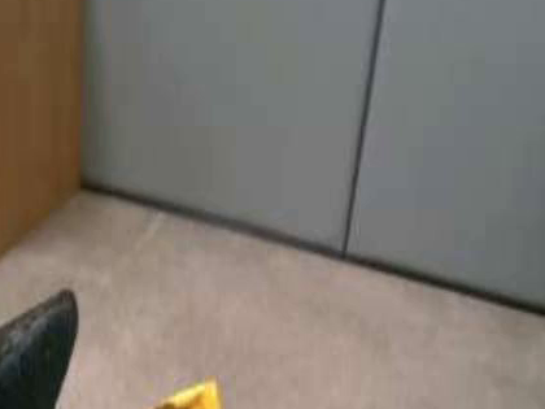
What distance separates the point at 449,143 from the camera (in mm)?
775

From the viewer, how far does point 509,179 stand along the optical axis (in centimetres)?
79.9

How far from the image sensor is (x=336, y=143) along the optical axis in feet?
2.649

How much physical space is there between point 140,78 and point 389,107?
0.324 meters

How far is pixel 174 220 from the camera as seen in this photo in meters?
0.895

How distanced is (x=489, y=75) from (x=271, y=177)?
28.6 cm

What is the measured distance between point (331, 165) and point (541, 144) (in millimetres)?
262

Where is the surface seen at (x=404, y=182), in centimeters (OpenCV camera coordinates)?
(16.8, -1.9, 80.6)

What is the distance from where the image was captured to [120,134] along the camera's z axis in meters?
0.899

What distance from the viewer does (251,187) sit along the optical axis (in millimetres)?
851

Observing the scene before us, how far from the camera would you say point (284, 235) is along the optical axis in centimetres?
86.4

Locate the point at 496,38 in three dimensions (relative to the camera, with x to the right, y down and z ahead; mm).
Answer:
(259, -143, 742)

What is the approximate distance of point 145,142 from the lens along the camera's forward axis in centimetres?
88.8

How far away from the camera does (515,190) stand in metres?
0.805

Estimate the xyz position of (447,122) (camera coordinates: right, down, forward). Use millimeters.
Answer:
(212, -73, 772)
